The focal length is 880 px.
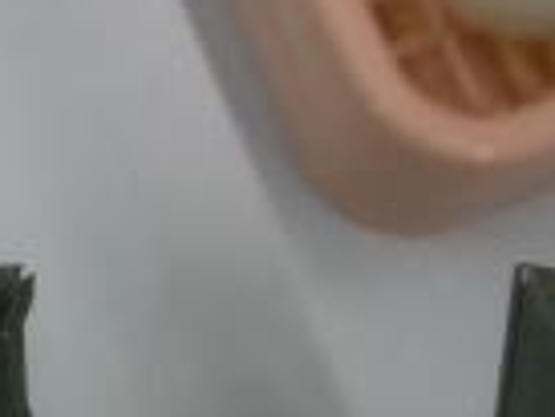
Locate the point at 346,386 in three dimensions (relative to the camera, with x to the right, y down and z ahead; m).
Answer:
(0.011, 0.030, 0.149)

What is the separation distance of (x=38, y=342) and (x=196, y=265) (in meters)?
0.03

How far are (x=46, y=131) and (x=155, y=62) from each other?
0.075ft

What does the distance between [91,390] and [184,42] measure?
0.206 feet

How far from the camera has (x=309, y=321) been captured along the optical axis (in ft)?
0.49

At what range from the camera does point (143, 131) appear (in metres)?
0.15

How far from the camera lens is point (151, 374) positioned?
0.471ft

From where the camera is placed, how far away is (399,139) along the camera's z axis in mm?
125

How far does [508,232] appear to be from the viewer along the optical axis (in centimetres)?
16.1

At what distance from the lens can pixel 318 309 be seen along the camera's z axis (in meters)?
0.15

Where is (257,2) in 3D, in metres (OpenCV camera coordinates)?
(-0.004, -0.033, 0.145)

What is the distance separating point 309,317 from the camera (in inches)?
5.93

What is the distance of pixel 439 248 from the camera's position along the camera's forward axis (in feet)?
0.52

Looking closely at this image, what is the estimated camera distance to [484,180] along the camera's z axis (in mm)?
133

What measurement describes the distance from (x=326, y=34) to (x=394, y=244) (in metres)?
0.04

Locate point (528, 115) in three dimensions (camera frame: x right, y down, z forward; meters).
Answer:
(0.034, -0.013, 0.127)
